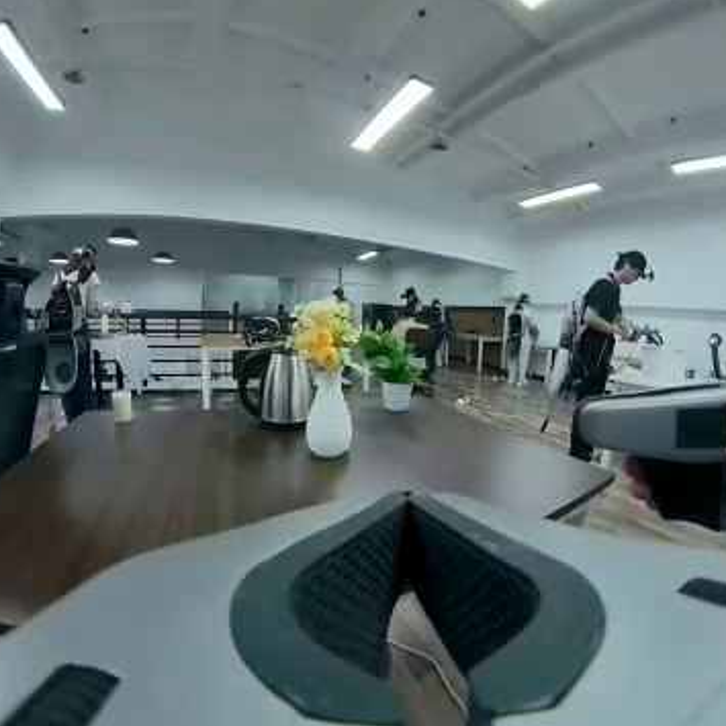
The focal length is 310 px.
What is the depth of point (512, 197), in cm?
486.6
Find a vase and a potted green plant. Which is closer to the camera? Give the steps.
Vase: at (332, 420), depth ≈ 63.3 cm
Potted green plant: at (385, 350), depth ≈ 102.9 cm
Comparison: 63.3 < 102.9
Closer: vase
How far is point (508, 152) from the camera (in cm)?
360.6
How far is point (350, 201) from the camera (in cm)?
395.9
